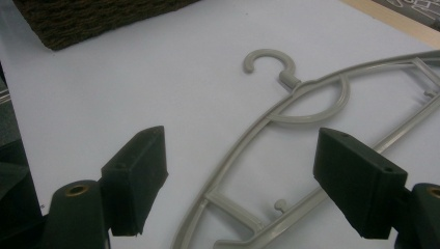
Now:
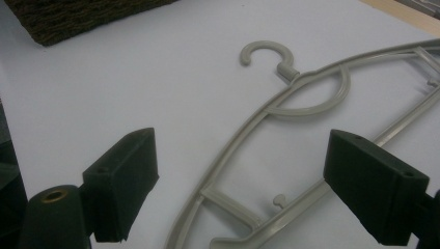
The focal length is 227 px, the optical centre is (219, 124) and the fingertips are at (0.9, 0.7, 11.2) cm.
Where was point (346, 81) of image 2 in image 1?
[345, 90]
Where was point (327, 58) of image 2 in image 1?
[328, 67]
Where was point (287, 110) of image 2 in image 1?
[289, 117]
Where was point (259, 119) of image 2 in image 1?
[262, 126]
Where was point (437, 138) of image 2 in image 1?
[433, 147]
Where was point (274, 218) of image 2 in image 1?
[275, 222]
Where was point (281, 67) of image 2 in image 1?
[283, 76]
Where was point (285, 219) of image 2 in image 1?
[286, 223]
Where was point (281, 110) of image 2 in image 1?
[283, 117]
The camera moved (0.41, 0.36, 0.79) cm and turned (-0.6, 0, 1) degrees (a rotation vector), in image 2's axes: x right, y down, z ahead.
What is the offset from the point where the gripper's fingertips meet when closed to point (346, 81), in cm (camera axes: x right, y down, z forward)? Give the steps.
Match in image 1: (345, 90)
Lens distortion: small
Without the rotation = (345, 90) rotated by (0.6, 0, -1) degrees = (345, 85)
Disparity in y = 85 - 81 = 4 px, too small to triangulate
Estimated depth ~ 24.9 cm
Right of the camera = (x - centre x) * depth / focal length = (346 - 219) * 24.9 / 227 = 13.9 cm
Down from the camera = (y - centre y) * depth / focal length = (81 - 124) * 24.9 / 227 = -4.7 cm
From the fingertips = (right, down, depth) - fingertips = (13.9, -4.7, 24.9) - (0.9, 0.7, 11.2) = (13.0, -5.4, 13.7) cm
Would closing now pinch that exact spot? no
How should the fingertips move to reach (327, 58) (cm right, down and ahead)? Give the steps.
Match in image 1: (328, 67)
Lens distortion: small
Without the rotation = (328, 67) rotated by (0.6, 0, -1) degrees = (327, 63)
Disparity in y = 63 - 58 = 5 px, too small to triangulate
Estimated depth ~ 28.4 cm
Right of the camera = (x - centre x) * depth / focal length = (327 - 219) * 28.4 / 227 = 13.5 cm
Down from the camera = (y - centre y) * depth / focal length = (58 - 124) * 28.4 / 227 = -8.3 cm
From the fingertips = (right, down, depth) - fingertips = (13.5, -8.3, 28.4) - (0.9, 0.7, 11.2) = (12.6, -9.0, 17.2) cm
Would closing now pinch that exact spot? no
